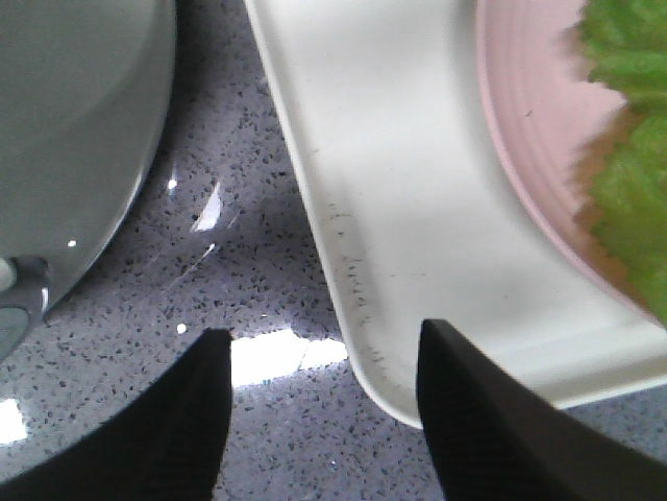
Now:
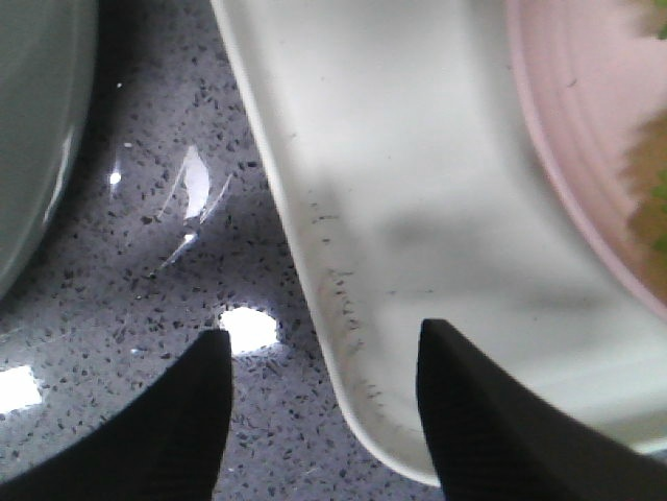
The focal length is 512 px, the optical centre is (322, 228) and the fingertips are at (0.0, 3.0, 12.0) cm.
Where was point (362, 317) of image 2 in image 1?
[369, 295]
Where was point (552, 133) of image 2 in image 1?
[514, 149]
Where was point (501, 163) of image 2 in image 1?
[477, 172]
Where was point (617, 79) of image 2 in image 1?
[562, 112]
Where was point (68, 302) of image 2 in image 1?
[127, 284]
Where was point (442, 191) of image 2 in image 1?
[431, 194]
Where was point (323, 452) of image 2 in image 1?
[335, 411]
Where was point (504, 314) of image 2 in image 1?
[481, 293]
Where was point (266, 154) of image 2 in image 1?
[296, 164]
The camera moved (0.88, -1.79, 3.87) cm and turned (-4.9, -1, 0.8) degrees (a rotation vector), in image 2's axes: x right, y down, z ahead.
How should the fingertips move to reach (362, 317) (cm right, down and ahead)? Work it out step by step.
Match in image 1: (369, 295)
Lens distortion: small
Corrected for the turn = (369, 295) rotated by (4.9, 1, -0.8) degrees = (378, 250)
Disparity in y = 250 - 317 = -67 px
Pixels from centre = 250 - 228 = 22 px
Depth = (focal length * move down - pixels from centre * move ahead) / disparity = (512 * (-1.79) - 22 * 3.87) / (-67) = (-916.48 - 85.14) / (-67) = -1001.62 / (-67) = 14.9 cm
Right of the camera = (x - centre x) * depth / focal length = (362 - 322) * 14.9 / 512 = 1.2 cm
Down from the camera = (y - centre y) * depth / focal length = (317 - 228) * 14.9 / 512 = 2.6 cm
Offset = (right, down, depth) - fingertips = (1.2, 2.6, 14.9) - (0.0, 3.0, 12.0) = (1.2, -0.4, 2.9) cm
Between the fingers? no
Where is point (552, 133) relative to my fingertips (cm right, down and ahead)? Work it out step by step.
Match in image 1: (514, 149)
Lens distortion: small
Corrected for the turn = (514, 149) rotated by (4.9, 1, -0.8) degrees = (526, 100)
Disparity in y = 100 - 133 = -33 px
Pixels from centre = 100 - 228 = -128 px
Depth = (focal length * move down - pixels from centre * move ahead) / disparity = (512 * (-1.79) - (-128) * 3.87) / (-33) = (-916.48 - (-495.36)) / (-33) = -421.12 / (-33) = 12.8 cm
Right of the camera = (x - centre x) * depth / focal length = (552 - 322) * 12.8 / 512 = 5.8 cm
Down from the camera = (y - centre y) * depth / focal length = (133 - 228) * 12.8 / 512 = -2.4 cm
Offset = (right, down, depth) - fingertips = (5.8, -2.4, 12.8) - (0.0, 3.0, 12.0) = (5.8, -5.4, 0.8) cm
Between the fingers? no
